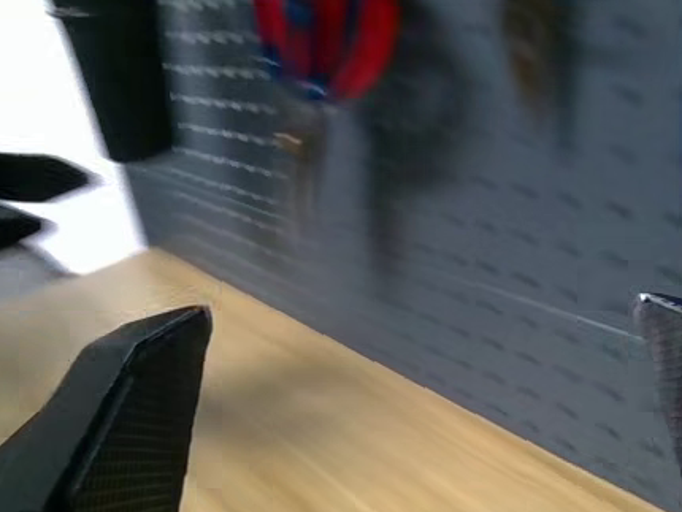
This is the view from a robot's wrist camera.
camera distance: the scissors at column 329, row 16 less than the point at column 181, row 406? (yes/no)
No
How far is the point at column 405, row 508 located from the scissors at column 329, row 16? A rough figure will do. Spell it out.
Twenty-five centimetres
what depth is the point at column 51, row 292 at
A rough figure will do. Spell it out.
Sixty-eight centimetres
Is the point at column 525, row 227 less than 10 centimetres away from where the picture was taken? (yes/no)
No
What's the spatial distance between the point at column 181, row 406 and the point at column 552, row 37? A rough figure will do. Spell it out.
Twenty-three centimetres
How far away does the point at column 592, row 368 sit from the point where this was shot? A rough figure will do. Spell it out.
Thirty-two centimetres
